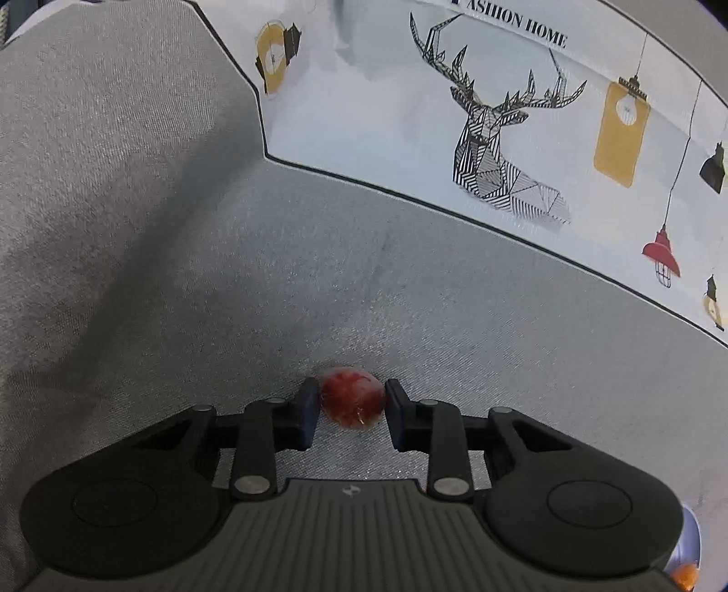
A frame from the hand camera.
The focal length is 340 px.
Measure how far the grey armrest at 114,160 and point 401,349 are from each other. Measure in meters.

0.180

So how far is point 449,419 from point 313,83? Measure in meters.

0.304

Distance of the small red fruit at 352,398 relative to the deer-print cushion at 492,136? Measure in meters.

0.273

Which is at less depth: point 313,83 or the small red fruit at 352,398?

small red fruit at 352,398

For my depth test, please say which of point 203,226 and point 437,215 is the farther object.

point 437,215

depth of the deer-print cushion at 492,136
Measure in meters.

0.275

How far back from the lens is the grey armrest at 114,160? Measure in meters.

0.103

